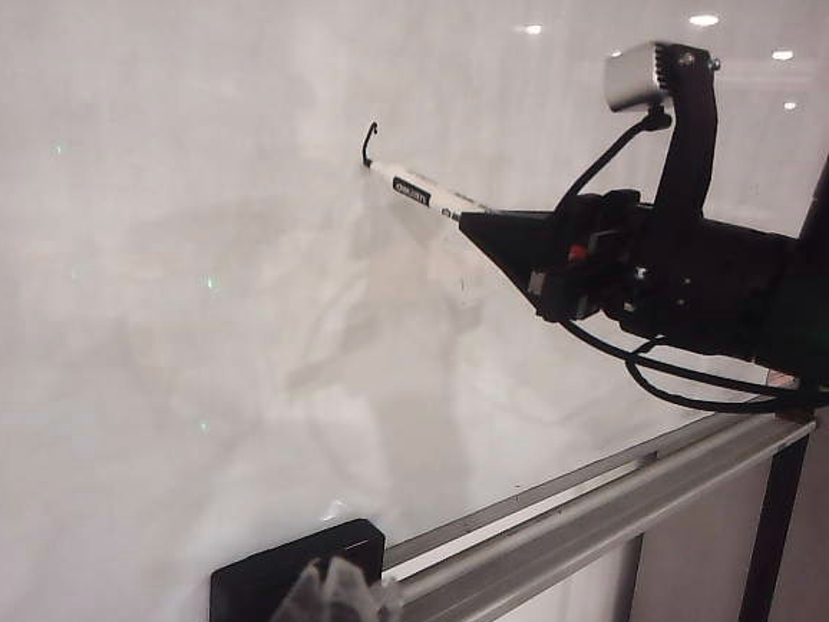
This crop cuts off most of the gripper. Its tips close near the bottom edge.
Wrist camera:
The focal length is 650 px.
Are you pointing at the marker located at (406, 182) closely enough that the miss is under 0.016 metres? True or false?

False

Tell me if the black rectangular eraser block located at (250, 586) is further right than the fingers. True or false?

False

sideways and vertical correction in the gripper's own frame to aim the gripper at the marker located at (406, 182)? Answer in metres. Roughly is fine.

0.02 metres right / 0.03 metres down

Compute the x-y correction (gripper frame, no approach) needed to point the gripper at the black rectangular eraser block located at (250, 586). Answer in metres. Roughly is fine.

0.08 metres left / 0.26 metres down

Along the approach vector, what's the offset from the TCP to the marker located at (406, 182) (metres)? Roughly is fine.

0.33 metres

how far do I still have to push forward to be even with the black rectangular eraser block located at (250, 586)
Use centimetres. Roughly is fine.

22 centimetres

